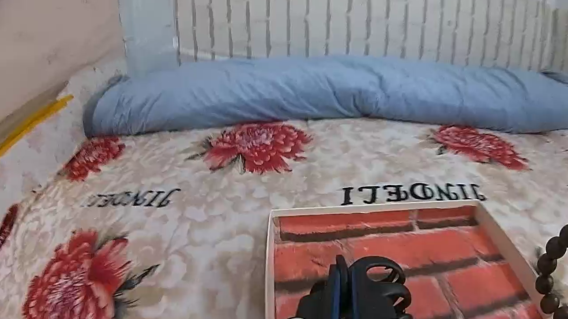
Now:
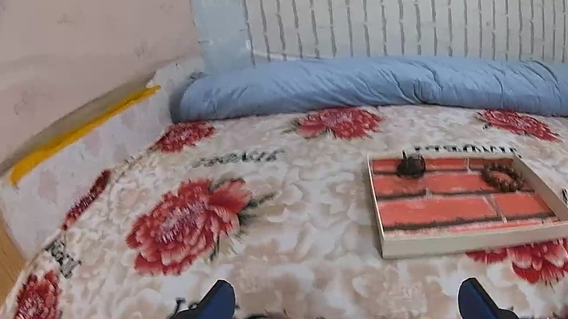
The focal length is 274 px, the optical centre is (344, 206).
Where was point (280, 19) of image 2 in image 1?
[211, 12]
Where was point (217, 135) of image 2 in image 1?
[125, 156]
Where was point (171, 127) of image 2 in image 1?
[83, 143]
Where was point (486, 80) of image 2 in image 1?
[442, 89]
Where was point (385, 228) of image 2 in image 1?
out of view
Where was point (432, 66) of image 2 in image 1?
[379, 70]
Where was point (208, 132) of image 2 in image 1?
[117, 152]
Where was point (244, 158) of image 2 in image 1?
[136, 200]
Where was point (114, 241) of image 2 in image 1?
[15, 306]
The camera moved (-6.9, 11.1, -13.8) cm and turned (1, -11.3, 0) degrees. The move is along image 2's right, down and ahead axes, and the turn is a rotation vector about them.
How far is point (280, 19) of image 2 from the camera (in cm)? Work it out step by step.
Same point in image 1: (211, 12)
Lens distortion: too large to triangulate
Estimated depth ≈ 104.5 cm
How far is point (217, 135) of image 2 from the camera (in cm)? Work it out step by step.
Same point in image 1: (125, 156)
Lens distortion: too large to triangulate
Estimated depth ≈ 82.4 cm
